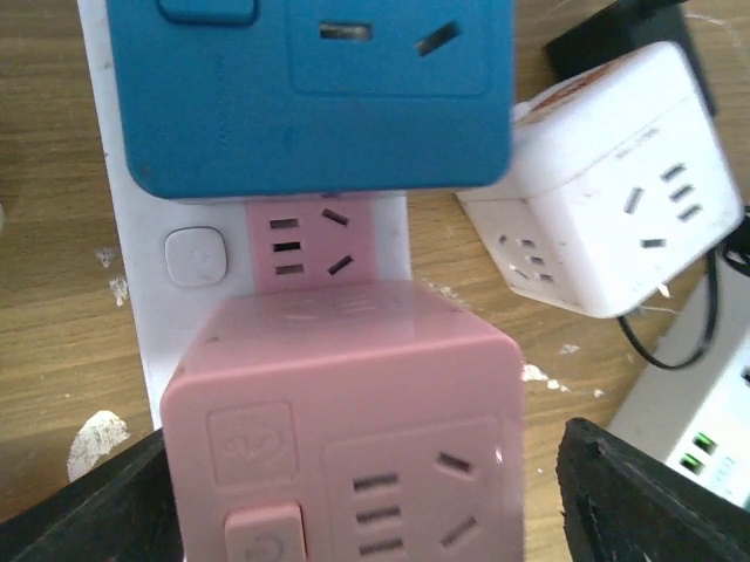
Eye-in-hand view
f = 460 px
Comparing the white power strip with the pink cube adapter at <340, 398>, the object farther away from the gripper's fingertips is the white power strip.
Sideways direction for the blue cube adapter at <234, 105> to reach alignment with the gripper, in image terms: right.
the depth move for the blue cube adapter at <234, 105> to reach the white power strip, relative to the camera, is farther
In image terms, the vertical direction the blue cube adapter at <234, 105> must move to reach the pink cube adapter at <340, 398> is down.
